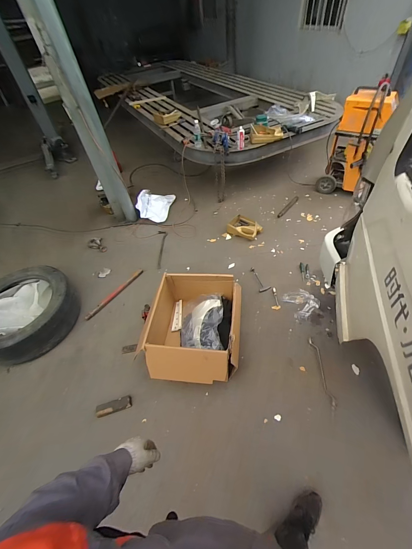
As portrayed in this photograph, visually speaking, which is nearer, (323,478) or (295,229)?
(323,478)

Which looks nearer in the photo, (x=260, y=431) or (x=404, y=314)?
(x=404, y=314)

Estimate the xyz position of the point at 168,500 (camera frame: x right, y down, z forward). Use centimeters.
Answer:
(-17.6, 105.5, 116.9)

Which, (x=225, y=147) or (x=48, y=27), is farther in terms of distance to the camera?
(x=225, y=147)

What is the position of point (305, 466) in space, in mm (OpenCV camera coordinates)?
(487, 940, 1222)

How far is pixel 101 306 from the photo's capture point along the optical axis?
1.85 metres

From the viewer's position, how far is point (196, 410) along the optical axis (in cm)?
139.6

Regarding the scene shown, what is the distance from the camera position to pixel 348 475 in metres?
1.17

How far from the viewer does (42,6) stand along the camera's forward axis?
1609 millimetres

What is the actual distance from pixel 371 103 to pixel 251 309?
1.97 meters

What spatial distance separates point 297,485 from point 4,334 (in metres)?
1.86

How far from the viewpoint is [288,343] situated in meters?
1.61

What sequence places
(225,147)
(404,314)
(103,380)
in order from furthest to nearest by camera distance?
1. (225,147)
2. (103,380)
3. (404,314)

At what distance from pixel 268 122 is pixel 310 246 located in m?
1.33

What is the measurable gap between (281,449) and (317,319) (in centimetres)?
81.1

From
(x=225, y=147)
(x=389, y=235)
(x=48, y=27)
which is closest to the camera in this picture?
(x=389, y=235)

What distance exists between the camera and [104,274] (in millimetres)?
2165

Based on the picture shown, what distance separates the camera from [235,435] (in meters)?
1.33

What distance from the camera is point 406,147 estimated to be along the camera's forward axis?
0.72m

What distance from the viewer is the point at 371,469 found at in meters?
1.16

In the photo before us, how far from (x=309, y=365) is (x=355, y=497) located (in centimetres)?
59.7

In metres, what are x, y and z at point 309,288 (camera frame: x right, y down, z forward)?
(0.783, 0.105, 1.899)

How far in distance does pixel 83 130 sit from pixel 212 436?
96.52 inches
